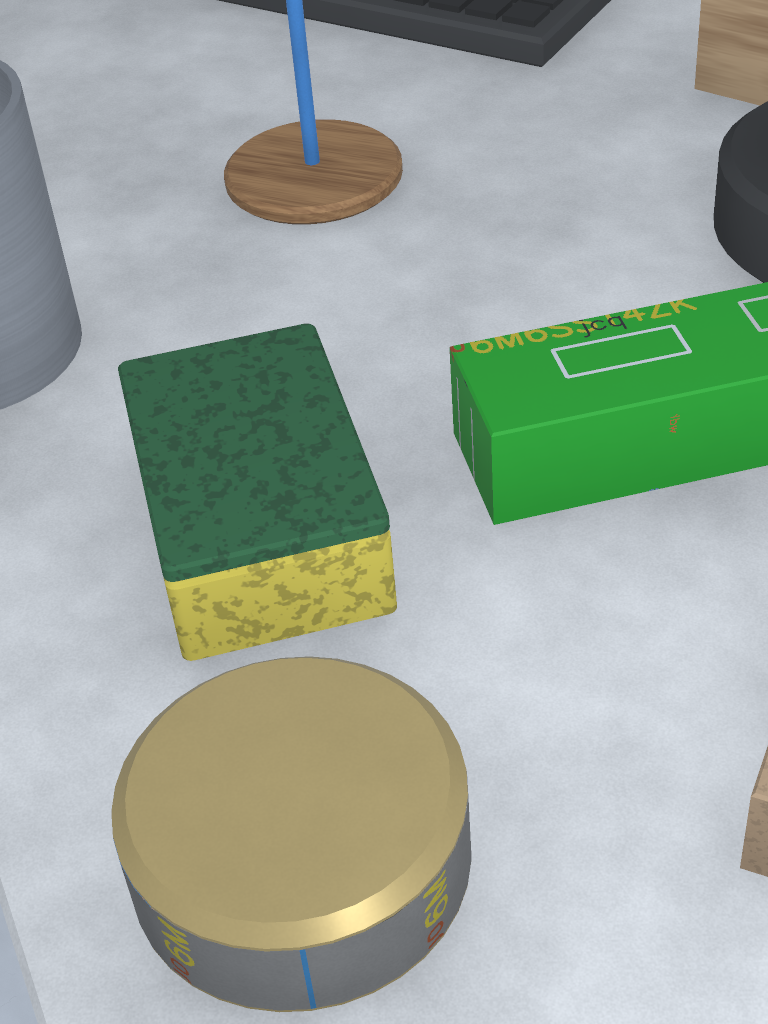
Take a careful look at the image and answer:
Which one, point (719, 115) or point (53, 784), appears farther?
point (719, 115)

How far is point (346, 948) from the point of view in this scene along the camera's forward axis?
0.34 m

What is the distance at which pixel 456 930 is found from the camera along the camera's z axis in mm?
371

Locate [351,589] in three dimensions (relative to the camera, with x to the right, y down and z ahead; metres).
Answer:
(-0.009, 0.022, 0.436)

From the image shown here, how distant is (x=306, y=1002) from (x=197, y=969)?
0.03 meters

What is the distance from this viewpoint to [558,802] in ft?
1.30

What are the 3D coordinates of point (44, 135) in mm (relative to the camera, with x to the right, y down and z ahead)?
(-149, -165, 674)

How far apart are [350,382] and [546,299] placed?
82 millimetres

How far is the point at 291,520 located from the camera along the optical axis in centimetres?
42.4

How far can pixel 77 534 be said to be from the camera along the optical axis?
48.4 cm

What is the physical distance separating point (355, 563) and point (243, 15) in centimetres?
41.4

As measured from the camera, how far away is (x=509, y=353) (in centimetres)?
47.6

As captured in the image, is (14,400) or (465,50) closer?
(14,400)

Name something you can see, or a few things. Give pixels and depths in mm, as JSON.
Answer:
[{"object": "can", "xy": [294, 832], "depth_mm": 353}]

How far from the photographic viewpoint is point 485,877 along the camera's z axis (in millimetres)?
381

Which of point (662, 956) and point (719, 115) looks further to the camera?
point (719, 115)

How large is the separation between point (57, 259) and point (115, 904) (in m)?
0.24

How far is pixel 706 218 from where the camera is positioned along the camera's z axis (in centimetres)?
59.0
